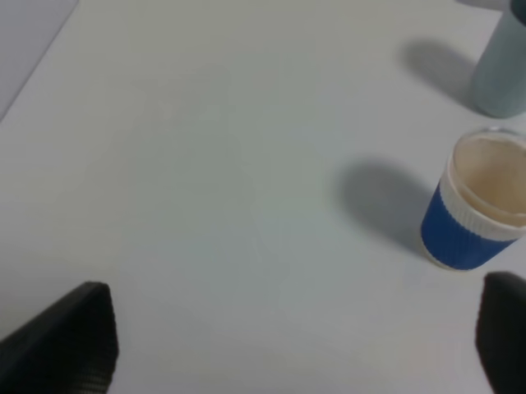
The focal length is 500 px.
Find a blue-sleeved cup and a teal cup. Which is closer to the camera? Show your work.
Blue-sleeved cup: pixel (474, 215), depth ≈ 36.0 cm
Teal cup: pixel (501, 66), depth ≈ 49.3 cm
Depths: 36.0 < 49.3
Closer to the camera: blue-sleeved cup
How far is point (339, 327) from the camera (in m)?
0.404
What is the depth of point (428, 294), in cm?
42.2
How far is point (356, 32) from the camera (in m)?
0.622
